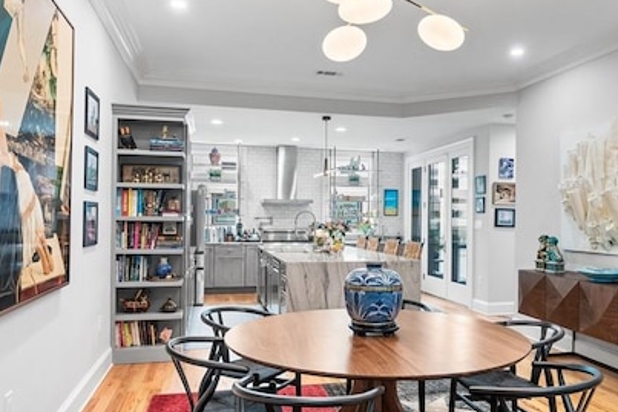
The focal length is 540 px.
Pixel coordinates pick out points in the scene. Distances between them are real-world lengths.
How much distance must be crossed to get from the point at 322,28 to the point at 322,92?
1.97 metres

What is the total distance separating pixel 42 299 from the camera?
112 inches

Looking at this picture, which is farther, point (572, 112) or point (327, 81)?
point (327, 81)

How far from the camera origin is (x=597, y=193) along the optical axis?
168 inches

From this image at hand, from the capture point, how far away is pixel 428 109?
6.55 meters

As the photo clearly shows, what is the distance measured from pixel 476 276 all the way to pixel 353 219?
3.50m

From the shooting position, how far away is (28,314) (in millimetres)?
2629

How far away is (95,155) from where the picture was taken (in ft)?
13.1

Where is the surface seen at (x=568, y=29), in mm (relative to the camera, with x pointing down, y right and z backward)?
(-1415, 2084, -4243)

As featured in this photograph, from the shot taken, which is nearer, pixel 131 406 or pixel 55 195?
pixel 55 195

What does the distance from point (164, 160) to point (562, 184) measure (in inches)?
142

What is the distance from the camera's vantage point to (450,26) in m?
2.69

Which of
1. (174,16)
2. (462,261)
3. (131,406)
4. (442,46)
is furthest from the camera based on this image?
(462,261)

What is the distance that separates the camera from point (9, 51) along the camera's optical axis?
87.6 inches

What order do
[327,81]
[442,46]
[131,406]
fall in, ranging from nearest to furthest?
1. [442,46]
2. [131,406]
3. [327,81]

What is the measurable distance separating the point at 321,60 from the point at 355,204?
5.32m

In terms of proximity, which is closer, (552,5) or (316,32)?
(552,5)

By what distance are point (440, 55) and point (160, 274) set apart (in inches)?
127

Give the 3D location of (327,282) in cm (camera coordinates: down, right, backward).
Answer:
(72, 18, -508)

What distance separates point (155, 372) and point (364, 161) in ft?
22.5

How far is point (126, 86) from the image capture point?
5.44 meters

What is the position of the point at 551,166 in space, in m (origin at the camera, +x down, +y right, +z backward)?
(-0.39, 2.35, -5.08)

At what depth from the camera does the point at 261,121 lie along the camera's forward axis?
7.36 meters
